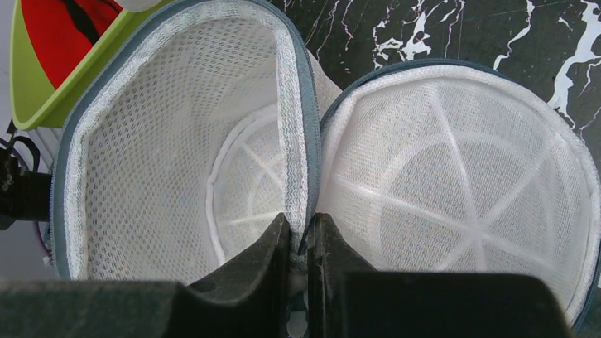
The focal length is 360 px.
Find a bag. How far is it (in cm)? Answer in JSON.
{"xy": [451, 178], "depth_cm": 16.6}
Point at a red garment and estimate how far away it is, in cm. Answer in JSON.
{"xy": [61, 44], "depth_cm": 43.9}
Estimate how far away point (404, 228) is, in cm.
16.1
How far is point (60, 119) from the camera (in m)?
0.415
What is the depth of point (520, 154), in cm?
17.1
